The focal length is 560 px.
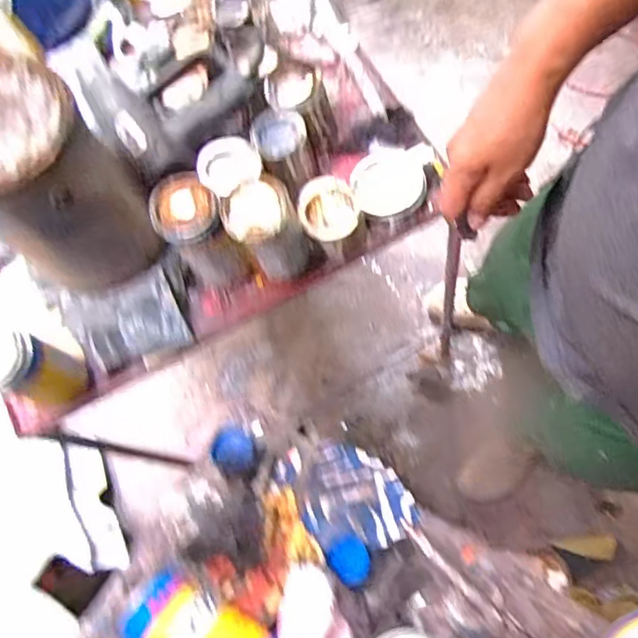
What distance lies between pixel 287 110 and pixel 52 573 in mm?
929

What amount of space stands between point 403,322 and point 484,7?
104.8cm

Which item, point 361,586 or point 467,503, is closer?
point 361,586

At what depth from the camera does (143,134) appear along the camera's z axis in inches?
28.01

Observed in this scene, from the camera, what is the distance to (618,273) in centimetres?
30.5

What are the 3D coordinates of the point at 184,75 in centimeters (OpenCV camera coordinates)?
(-16.1, -30.2, 76.3)

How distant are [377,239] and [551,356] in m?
0.28

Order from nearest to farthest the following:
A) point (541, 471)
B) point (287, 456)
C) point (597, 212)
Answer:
point (597, 212)
point (287, 456)
point (541, 471)

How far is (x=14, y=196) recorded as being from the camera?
0.58 m

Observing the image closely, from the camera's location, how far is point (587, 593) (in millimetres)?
1030

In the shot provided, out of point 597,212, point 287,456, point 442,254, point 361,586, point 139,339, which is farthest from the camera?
point 442,254

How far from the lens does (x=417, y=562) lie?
57.6 centimetres

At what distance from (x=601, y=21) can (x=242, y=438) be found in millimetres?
505

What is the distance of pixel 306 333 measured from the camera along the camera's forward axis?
4.870 ft

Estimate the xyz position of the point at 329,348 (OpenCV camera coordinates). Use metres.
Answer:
(0.035, 0.080, 1.482)

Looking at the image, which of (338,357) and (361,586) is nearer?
(361,586)

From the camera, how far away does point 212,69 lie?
77.5 cm

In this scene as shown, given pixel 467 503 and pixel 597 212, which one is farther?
pixel 467 503

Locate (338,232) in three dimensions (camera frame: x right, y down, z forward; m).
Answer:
(0.027, -0.099, 0.662)

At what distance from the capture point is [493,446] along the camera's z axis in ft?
4.22

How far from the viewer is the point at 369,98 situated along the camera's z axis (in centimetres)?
78.3

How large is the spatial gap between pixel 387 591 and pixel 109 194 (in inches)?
20.04

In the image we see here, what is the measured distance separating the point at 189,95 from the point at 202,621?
24.10 inches
